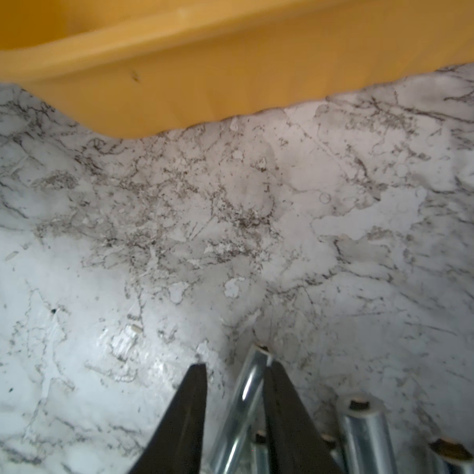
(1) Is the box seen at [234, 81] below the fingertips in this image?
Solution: Nope.
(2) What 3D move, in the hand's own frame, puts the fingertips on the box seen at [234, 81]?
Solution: Left by 0.1 cm; up by 8.9 cm; forward by 4.2 cm.
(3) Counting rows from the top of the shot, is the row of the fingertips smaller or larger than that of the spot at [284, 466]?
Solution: Smaller.
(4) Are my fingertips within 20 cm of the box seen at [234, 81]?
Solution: Yep.
